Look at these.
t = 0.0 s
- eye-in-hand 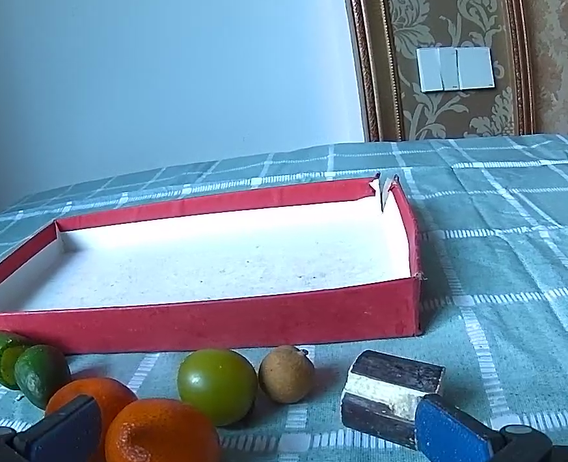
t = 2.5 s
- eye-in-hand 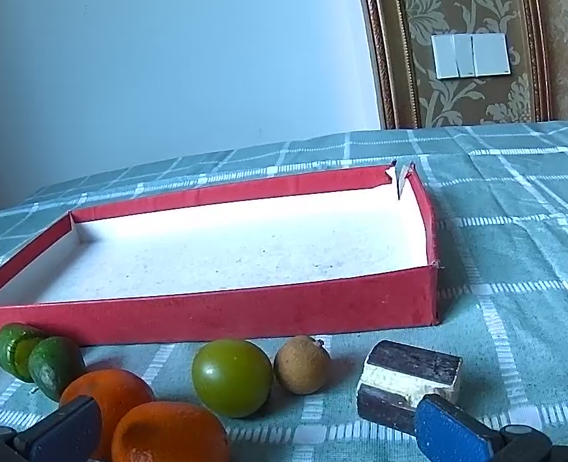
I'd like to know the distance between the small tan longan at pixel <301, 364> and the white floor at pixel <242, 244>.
approx. 0.184 metres
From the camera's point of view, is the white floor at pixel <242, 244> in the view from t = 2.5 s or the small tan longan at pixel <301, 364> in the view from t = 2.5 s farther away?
the white floor
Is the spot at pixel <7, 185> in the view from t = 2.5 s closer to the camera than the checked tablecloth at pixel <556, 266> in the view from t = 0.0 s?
no
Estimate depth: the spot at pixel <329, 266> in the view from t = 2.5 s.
approx. 0.326 metres
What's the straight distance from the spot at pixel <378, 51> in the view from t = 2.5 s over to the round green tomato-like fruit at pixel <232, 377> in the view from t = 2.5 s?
approx. 0.807 metres
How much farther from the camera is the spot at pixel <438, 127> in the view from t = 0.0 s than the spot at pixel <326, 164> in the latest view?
0.383 metres
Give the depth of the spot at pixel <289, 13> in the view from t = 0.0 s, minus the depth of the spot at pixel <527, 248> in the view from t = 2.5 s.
0.607 metres
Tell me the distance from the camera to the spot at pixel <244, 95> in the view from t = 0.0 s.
approx. 0.952 metres
